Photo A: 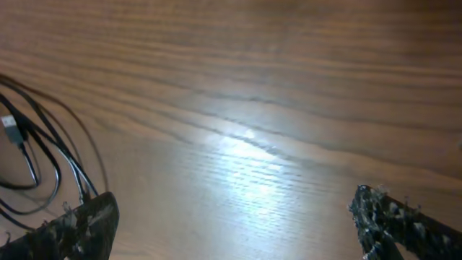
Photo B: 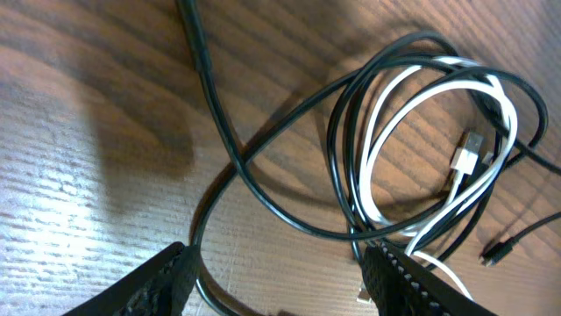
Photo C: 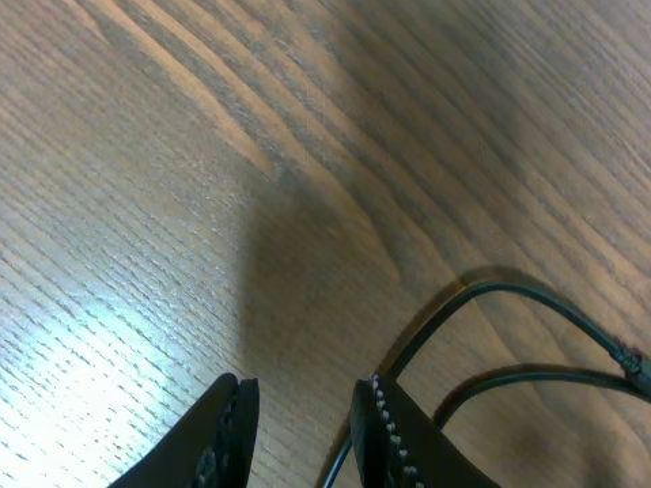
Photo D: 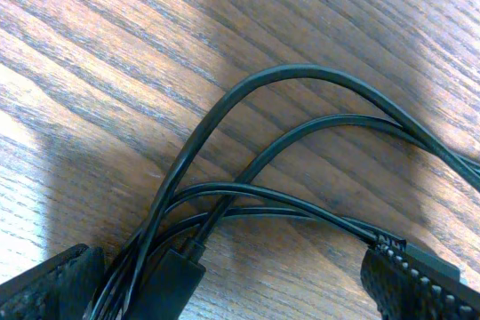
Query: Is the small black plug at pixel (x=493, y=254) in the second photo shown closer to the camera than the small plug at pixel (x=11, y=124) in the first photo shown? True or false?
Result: true
